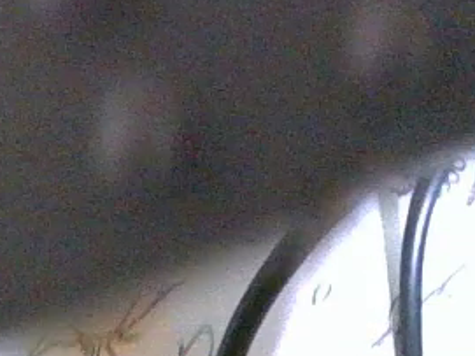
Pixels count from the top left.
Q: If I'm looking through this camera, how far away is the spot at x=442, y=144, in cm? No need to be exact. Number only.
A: 11
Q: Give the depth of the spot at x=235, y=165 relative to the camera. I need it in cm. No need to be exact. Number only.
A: 10
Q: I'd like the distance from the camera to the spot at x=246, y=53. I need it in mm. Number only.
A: 104
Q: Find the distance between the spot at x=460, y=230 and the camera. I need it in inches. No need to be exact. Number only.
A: 4
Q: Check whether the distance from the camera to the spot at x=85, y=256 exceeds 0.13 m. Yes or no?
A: No.
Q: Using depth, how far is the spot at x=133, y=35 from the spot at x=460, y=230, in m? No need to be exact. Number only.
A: 0.06
